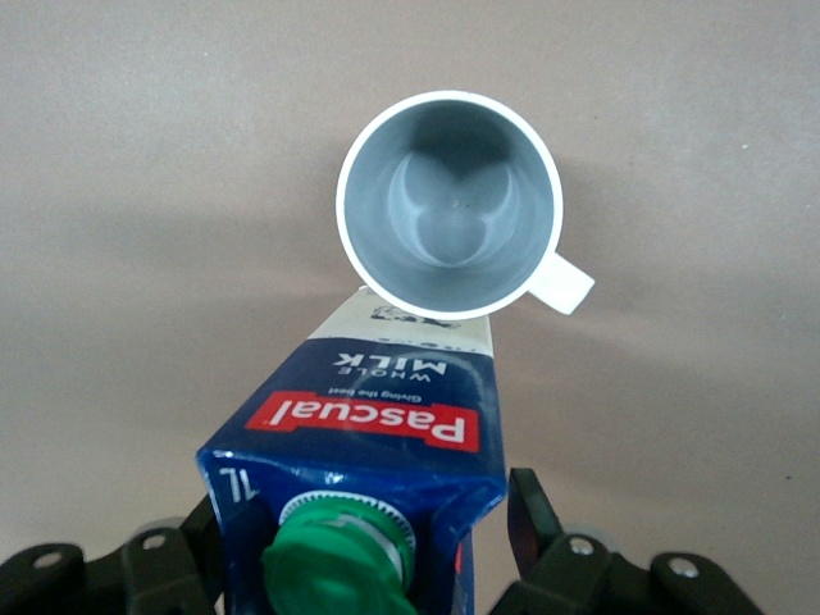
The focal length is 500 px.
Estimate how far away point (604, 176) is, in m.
0.262
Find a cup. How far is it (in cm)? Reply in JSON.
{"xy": [451, 201], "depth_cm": 27.3}
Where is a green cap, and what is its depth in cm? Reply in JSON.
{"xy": [337, 557], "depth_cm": 10.0}
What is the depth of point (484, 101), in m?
0.171
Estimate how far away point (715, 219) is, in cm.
26.1
